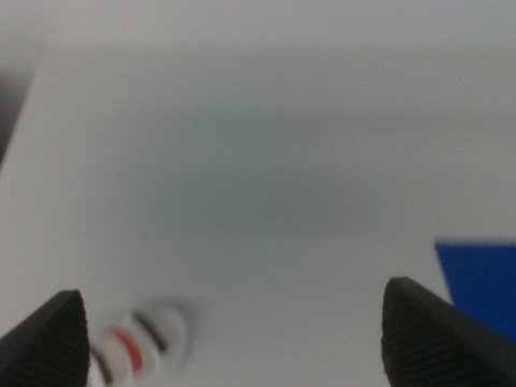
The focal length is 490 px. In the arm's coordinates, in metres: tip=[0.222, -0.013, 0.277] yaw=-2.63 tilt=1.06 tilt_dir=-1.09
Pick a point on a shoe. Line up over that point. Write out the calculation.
Shoe: pixel (135, 344)
Going straight down, the gripper lands: below the image
Error right in the image ≈ -0.058 m
Error up in the image ≈ 0.087 m
Image right, in the arm's axes = (cos(yaw), sin(yaw)) = (cos(-2.63), sin(-2.63)) = (-0.872, -0.490)
Image up, in the arm's axes = (-sin(yaw), cos(yaw)) = (0.490, -0.872)
Move = error right · image right + error up · image up = -0.058 · (-0.872, -0.490) + 0.087 · (0.490, -0.872) = (0.093, -0.047) m
New position = tip + move = (0.222, -0.013) + (0.093, -0.047) = (0.315, -0.060) m
Length of the move = √(0.093² + (-0.047)²) = 0.104 m
Lined up to begin with (within 0.02 m)? 0.104 ≥ 0.02, so no
